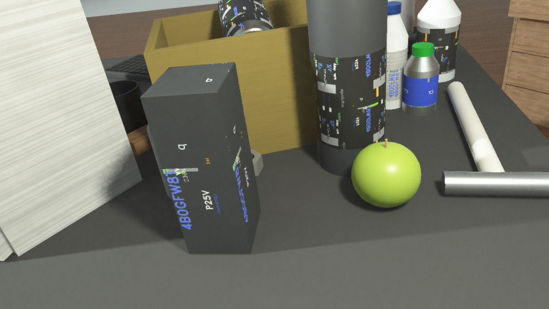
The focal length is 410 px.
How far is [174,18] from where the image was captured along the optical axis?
0.656m

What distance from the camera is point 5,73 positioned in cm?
41.0

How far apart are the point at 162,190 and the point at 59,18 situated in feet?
0.768

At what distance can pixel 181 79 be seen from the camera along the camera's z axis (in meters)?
0.365

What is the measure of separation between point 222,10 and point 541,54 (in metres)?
1.550

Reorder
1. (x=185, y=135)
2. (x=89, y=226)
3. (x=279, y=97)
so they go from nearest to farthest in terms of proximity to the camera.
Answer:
(x=185, y=135)
(x=89, y=226)
(x=279, y=97)

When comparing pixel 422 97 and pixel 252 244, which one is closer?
pixel 252 244

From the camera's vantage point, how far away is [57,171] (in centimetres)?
47.5

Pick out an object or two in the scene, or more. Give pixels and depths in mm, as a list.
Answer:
- bottle [420, 81]: 604 mm
- box [206, 156]: 364 mm
- hammer [486, 161]: 470 mm

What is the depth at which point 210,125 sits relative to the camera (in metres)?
0.347

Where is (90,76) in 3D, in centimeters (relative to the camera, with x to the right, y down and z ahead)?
(-21.4, -9.0, 47.8)

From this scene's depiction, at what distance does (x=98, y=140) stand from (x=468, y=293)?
0.435m

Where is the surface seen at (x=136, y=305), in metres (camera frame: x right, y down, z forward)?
(-0.129, 0.141, 0.384)

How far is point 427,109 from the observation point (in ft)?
2.056

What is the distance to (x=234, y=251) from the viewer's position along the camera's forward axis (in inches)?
16.66

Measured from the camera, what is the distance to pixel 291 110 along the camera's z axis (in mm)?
566

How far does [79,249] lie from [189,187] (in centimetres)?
17.6

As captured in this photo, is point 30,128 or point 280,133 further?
point 280,133
